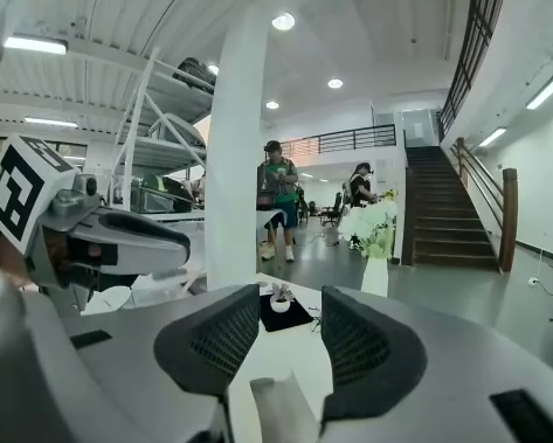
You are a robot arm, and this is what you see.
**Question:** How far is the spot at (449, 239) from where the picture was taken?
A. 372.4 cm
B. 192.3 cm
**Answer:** B

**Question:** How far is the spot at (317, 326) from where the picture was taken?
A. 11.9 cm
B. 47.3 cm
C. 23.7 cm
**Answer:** B

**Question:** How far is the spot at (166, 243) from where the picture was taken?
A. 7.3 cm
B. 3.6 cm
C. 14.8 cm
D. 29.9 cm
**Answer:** C

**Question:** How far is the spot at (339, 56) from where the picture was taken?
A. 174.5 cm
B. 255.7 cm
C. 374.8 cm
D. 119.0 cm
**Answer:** C

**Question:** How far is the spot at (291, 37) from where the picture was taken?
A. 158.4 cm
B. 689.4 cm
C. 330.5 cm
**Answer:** C

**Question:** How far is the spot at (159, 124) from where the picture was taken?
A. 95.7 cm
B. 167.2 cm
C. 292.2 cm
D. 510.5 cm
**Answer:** A

